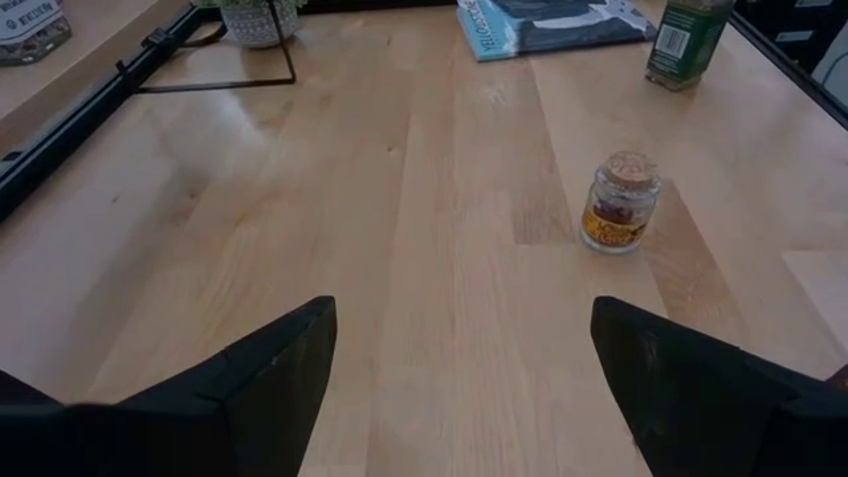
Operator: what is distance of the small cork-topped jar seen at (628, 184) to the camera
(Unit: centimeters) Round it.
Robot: 25 cm
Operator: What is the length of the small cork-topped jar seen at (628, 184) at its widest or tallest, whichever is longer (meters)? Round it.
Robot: 0.07 m
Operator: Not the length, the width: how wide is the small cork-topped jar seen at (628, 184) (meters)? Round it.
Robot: 0.04 m
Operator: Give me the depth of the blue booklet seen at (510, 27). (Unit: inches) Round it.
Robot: 21 in
